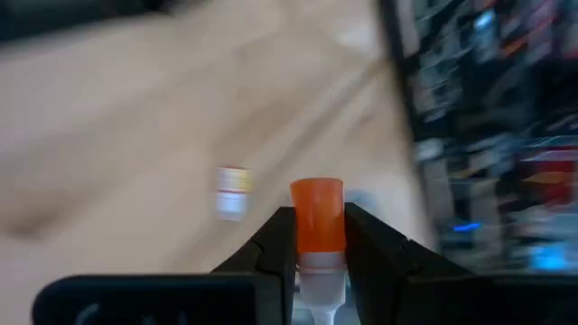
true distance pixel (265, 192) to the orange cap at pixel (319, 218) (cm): 21.9
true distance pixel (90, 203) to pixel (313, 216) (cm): 16.7
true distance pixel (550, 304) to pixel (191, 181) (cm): 23.6
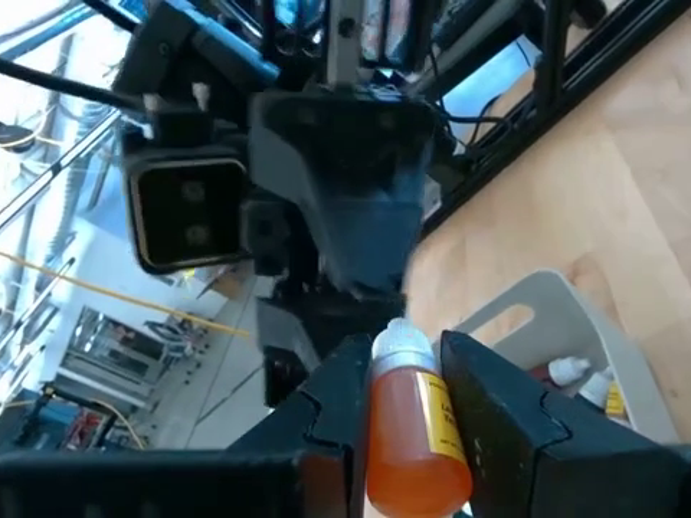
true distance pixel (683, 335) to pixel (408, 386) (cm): 25.6
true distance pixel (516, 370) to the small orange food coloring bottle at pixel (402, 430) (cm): 2.3
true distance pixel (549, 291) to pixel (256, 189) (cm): 18.9
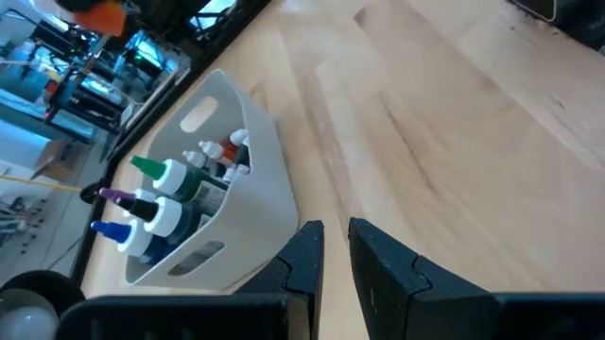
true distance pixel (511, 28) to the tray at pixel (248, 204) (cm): 21.8
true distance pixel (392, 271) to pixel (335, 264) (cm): 15.9
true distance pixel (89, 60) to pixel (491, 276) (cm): 470.5
